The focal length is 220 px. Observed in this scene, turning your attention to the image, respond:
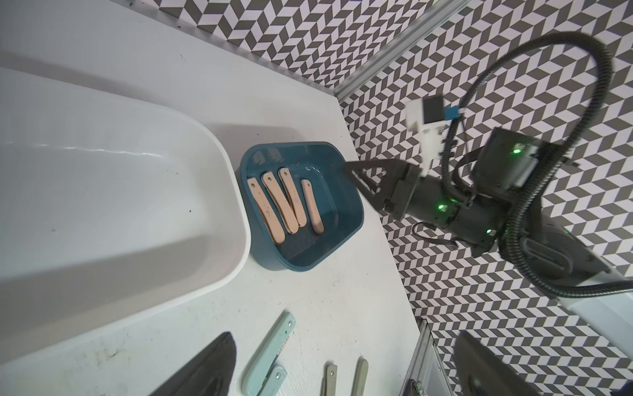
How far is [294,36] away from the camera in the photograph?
451mm

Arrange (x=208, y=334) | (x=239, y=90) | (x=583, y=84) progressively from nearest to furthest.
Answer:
(x=208, y=334) < (x=239, y=90) < (x=583, y=84)

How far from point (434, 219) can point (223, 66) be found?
393 mm

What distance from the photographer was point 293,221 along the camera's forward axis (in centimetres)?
37.6

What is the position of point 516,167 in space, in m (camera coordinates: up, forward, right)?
(0.045, 0.231, 0.188)

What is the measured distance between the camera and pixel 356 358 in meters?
0.417

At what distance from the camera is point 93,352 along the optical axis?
0.576 feet

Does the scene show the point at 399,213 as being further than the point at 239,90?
No

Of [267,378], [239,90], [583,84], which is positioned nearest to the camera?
[267,378]

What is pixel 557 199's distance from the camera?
1.617ft

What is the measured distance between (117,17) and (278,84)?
0.804 feet

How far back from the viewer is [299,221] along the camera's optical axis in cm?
38.4

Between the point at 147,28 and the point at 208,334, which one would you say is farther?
the point at 147,28

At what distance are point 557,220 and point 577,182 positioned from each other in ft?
0.273

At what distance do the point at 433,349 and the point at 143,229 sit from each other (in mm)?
789

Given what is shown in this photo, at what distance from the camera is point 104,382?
17.5cm

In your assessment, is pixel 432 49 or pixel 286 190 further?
pixel 432 49

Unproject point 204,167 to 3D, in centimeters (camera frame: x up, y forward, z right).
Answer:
(4.8, 24.9, -14.8)

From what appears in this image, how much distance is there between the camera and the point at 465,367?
86mm

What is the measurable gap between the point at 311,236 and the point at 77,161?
0.298m

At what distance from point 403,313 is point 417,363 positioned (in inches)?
4.72

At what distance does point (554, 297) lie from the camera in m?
0.231

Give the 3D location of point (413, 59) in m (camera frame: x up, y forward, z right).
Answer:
(0.386, 0.597, 0.210)
